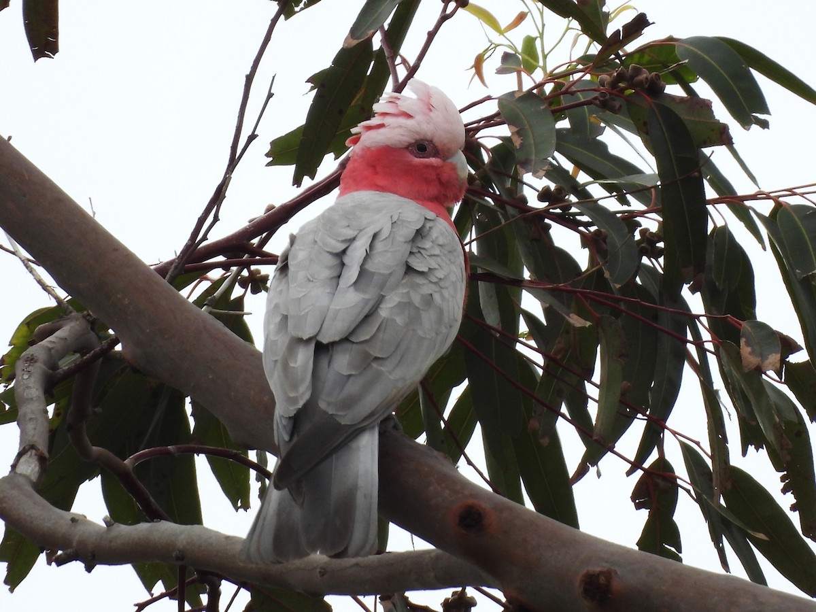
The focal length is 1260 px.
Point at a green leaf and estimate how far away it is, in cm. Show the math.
Location: (662, 366)
Endpoints: (632, 472), (656, 272)
Size in the image = sqrt((656 - 632)^2 + (472 - 272)^2) = 201 px
True size: about 13.8 cm
Distance = focal length * true size / size in the image = 1260 * 13.8 / 201 = 86.5 cm
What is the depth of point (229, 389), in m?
0.725
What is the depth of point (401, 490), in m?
0.661
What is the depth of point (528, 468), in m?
0.892
